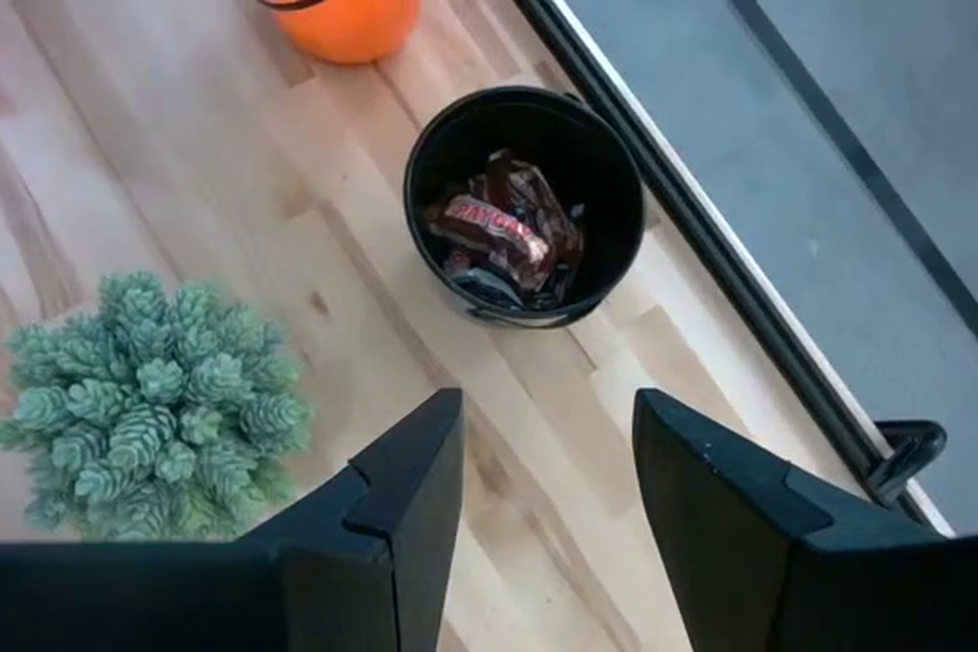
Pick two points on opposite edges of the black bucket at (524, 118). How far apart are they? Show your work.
Physical size ≈ 14.6 cm
Edges: (436, 118), (608, 291)
Apparent size = √((608 − 436)² + (291 − 118)²) = 244 px
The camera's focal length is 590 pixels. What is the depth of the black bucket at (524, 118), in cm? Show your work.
Distance = focal length × physical size ÷ apparent size = 590 × 14.6 ÷ 244 = 35.3 cm
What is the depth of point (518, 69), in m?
0.50
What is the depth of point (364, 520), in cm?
6.2
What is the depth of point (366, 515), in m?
0.06
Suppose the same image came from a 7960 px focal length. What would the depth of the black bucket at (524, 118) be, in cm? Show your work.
Distance = focal length × physical size ÷ apparent size = 7960 × 14.6 ÷ 244 = 476.3 cm
